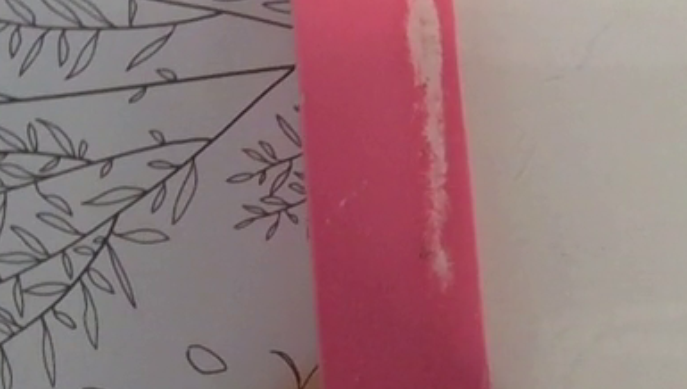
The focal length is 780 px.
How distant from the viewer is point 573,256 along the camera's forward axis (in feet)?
0.370

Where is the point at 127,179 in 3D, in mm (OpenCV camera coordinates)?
(-32, -2, 112)

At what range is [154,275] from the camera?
111 mm

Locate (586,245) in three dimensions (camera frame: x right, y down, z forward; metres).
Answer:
(0.035, 0.007, 0.113)

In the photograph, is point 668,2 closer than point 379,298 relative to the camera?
No

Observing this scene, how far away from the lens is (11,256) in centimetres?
11.1

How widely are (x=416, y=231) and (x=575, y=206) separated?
0.108 ft

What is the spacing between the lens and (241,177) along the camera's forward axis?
0.113 metres

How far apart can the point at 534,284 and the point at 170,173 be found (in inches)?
2.18

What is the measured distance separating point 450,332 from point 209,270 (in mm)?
38

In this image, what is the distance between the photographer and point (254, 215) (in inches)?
4.42

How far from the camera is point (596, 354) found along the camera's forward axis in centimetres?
11.1

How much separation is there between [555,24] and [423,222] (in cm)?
4.3

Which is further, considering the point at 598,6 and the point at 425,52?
the point at 598,6

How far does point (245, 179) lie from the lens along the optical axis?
113mm

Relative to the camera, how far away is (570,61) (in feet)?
0.381

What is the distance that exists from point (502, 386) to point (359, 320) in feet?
0.101

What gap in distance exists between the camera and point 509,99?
11.5cm

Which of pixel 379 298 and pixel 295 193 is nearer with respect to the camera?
pixel 379 298

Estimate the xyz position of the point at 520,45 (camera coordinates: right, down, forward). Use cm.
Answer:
(2.6, -2.2, 11.6)

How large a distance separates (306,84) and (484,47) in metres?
0.034
